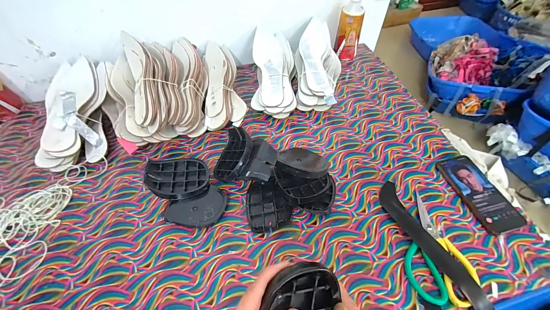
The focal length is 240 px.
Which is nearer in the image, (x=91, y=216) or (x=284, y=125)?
(x=91, y=216)

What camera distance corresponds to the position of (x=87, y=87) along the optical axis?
62.5 centimetres

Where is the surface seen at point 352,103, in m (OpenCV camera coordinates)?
(0.214, -0.143, 0.661)

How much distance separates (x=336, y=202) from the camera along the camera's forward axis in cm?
47.8

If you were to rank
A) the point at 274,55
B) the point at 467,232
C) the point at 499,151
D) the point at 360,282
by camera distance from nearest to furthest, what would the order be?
the point at 360,282 → the point at 467,232 → the point at 274,55 → the point at 499,151

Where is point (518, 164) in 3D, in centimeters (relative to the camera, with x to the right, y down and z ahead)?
(124.6, 4.6, 122.5)

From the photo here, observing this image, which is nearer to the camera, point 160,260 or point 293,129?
point 160,260

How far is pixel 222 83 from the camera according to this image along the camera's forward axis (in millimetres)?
617

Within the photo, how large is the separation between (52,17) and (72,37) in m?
0.053

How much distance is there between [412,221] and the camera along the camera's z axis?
1.463 ft

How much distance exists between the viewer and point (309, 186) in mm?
456

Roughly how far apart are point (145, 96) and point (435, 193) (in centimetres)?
64.9

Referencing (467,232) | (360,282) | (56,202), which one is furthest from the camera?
(56,202)

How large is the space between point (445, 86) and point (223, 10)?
1399mm

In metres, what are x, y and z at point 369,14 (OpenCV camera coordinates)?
(0.320, -0.474, 0.810)

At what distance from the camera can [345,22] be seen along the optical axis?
0.707 metres

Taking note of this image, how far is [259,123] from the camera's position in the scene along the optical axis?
2.043 feet

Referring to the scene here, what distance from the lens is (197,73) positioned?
0.632m

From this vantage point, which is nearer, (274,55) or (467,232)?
(467,232)

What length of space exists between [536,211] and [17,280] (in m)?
1.900

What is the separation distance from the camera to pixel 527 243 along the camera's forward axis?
0.423m

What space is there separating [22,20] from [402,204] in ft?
3.218

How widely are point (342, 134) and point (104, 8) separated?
701 millimetres
